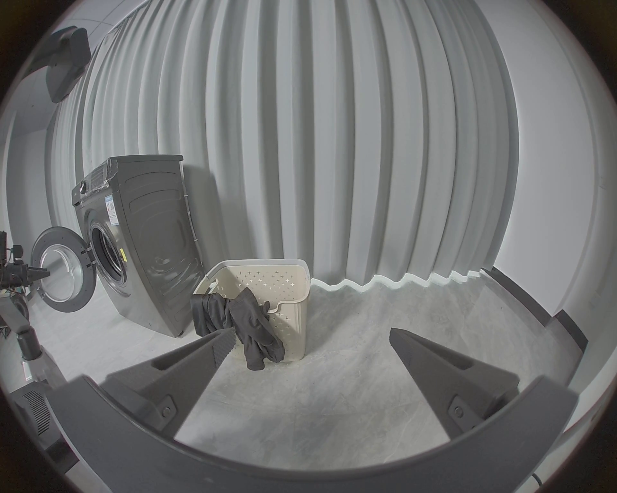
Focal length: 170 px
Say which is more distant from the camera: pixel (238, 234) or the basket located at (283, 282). pixel (238, 234)
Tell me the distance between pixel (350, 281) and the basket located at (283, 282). approximately 53.9 centimeters
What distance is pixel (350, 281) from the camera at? approximately 106.6 centimeters
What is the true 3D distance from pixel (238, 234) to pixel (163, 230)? approximately 41.8 centimeters
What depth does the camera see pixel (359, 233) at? approximately 91.4 centimeters
